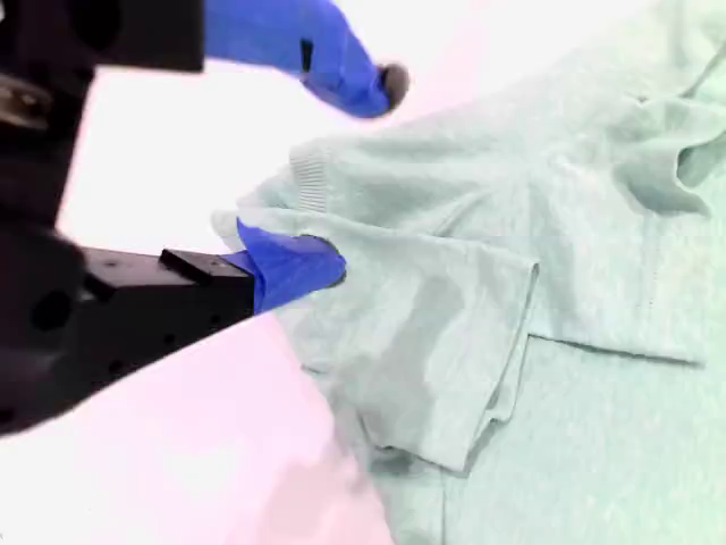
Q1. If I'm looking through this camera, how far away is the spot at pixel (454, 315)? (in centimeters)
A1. I'd estimate 15.1 cm.

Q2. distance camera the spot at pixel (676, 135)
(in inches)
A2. The camera is 5.2 in from the spot at pixel (676, 135).

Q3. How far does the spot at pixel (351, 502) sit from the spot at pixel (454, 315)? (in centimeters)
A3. Around 8.2 cm.

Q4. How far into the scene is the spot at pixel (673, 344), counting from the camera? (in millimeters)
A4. It's about 125 mm away.

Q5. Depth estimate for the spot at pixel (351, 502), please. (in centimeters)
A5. That's 17.0 cm.

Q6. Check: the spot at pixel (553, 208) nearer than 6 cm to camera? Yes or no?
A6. No.

